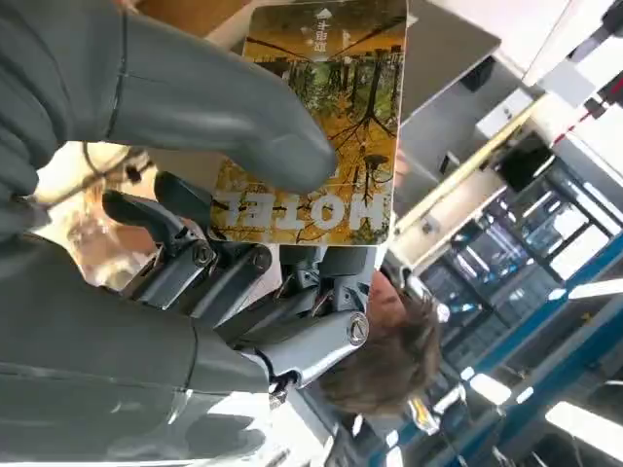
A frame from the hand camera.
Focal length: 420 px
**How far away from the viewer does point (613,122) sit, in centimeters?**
488.0

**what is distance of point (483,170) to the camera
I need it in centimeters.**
295.9

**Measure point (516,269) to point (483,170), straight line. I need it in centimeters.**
278.9

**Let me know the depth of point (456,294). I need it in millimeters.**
5437

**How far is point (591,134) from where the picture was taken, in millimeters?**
4955

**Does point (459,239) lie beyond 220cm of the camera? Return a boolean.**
True

